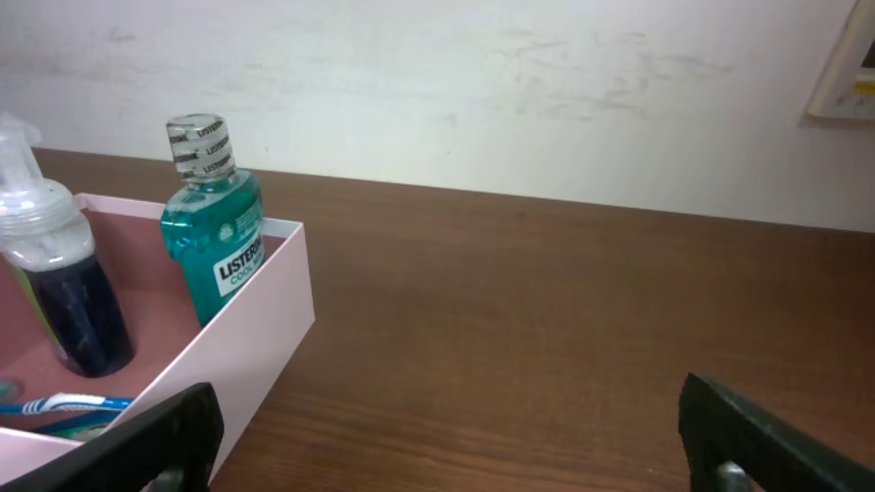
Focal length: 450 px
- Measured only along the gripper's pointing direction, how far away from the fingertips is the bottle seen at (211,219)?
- Still 167mm.
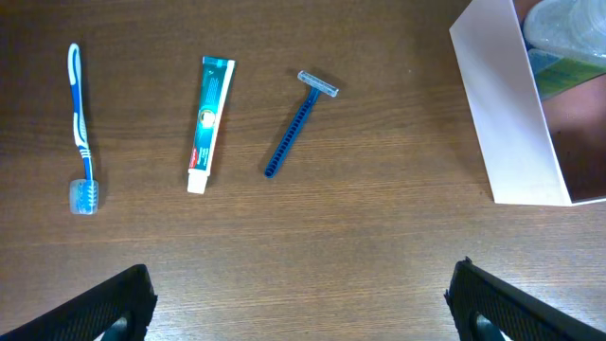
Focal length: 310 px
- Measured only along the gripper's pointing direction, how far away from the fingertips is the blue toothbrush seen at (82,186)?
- Still 206mm.
